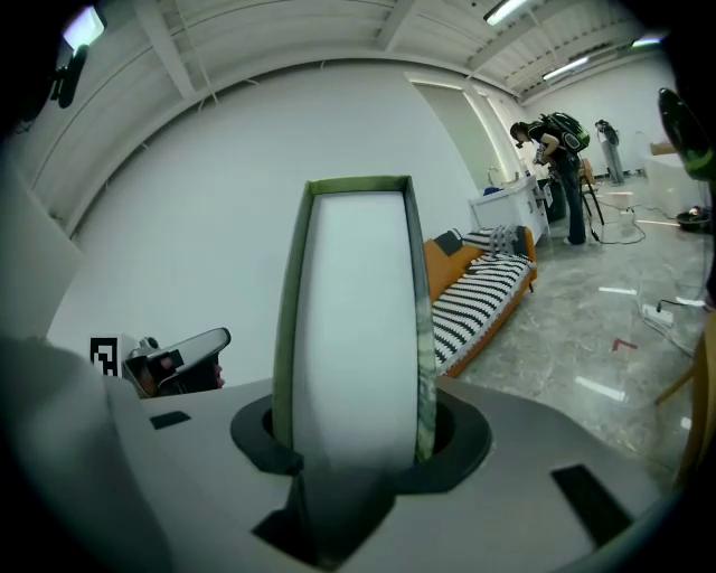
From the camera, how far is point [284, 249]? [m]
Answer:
1.043 metres.
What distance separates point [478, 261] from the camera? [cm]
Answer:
115.4 centimetres.
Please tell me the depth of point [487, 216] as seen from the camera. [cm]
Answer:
139.2 centimetres.
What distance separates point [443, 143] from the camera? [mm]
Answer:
1327 millimetres.
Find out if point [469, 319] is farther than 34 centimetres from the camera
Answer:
Yes.
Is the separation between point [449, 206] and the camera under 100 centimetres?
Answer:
No.
